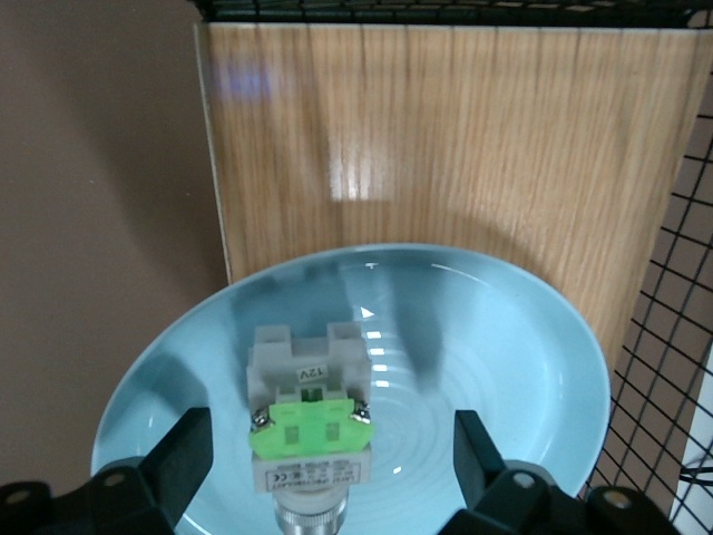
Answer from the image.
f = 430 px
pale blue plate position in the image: (506, 362)
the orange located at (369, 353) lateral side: not in frame
